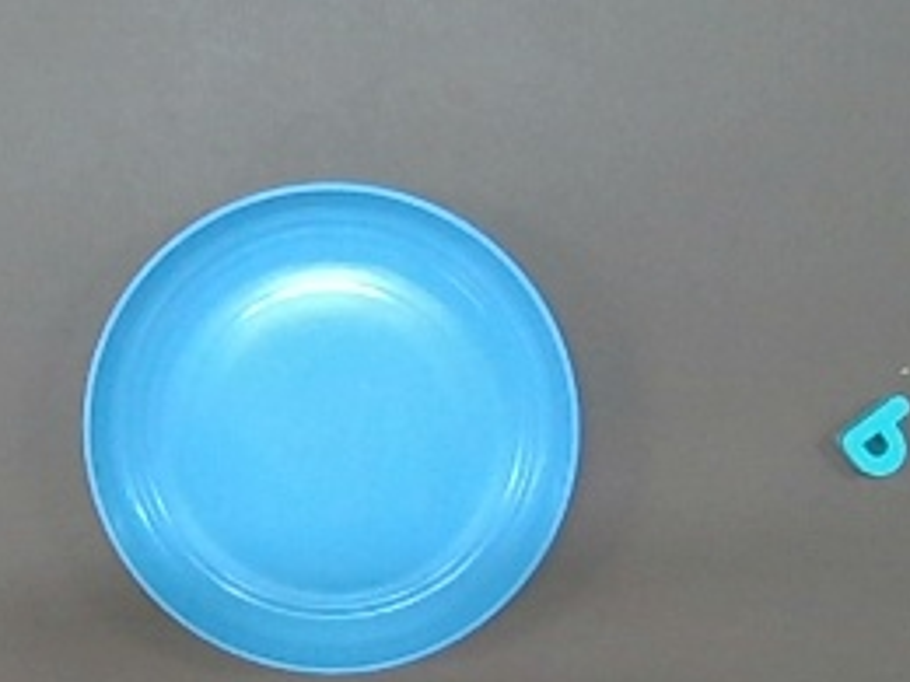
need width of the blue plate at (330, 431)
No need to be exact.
20 cm.
